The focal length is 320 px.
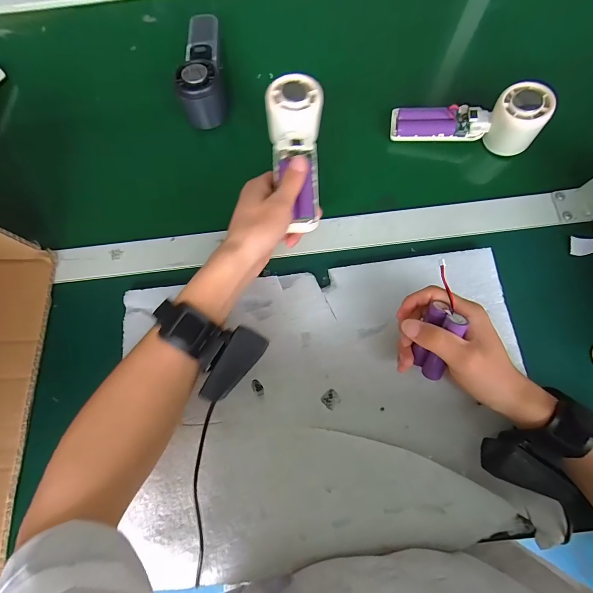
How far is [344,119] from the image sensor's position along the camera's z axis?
0.450 meters

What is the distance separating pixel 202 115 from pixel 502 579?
1.772 ft

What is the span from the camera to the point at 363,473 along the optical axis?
29.2 cm

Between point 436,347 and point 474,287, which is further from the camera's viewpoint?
point 474,287

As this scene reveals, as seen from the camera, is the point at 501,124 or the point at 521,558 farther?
the point at 501,124

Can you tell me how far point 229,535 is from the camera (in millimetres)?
294

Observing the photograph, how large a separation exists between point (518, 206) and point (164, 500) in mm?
495

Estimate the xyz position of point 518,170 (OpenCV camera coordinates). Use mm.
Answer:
(282, -160, 412)

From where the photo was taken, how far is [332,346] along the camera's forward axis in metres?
0.338

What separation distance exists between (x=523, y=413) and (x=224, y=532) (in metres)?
0.279

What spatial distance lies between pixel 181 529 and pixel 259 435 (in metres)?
0.106

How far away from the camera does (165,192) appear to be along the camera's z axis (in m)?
0.480

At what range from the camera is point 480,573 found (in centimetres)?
24.7

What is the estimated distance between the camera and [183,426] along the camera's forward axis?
31.6cm

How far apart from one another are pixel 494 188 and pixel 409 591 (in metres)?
0.446

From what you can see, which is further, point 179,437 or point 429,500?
point 179,437

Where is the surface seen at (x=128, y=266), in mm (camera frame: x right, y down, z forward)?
(-196, -35, 377)

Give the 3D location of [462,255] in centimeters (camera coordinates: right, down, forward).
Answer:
(17.7, -4.3, 34.4)

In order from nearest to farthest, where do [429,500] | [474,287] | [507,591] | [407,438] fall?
1. [507,591]
2. [429,500]
3. [407,438]
4. [474,287]

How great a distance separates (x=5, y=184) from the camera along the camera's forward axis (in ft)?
1.503

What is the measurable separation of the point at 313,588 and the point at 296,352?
0.625ft

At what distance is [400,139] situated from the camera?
15.60 inches

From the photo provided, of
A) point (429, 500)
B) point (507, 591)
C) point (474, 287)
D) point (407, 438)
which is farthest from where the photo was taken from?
point (474, 287)
